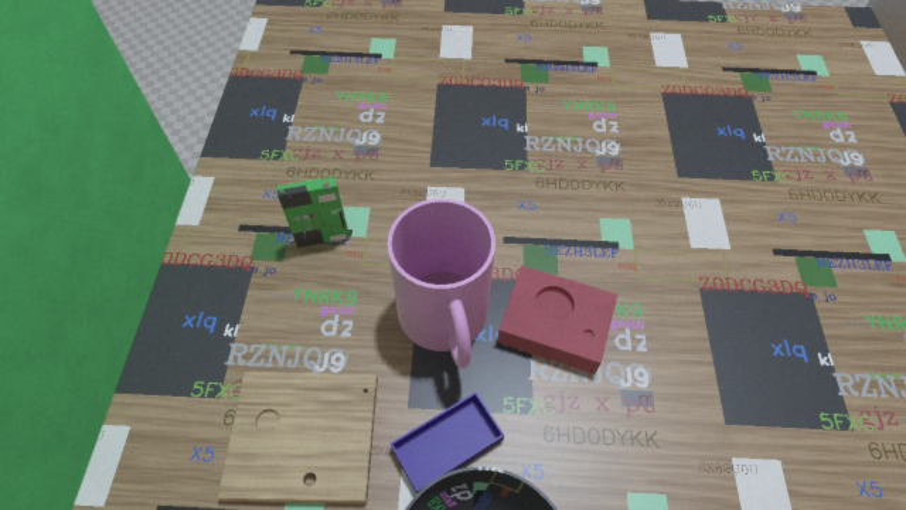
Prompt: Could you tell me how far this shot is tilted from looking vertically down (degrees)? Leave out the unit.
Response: 32

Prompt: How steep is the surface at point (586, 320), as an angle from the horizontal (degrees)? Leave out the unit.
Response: 0

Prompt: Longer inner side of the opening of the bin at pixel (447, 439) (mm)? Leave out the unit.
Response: 74

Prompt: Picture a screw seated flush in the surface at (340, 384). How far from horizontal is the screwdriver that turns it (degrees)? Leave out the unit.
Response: 90

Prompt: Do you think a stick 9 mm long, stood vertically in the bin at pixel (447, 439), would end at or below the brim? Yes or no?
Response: yes

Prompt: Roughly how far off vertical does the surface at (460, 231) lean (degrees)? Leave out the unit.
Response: 0

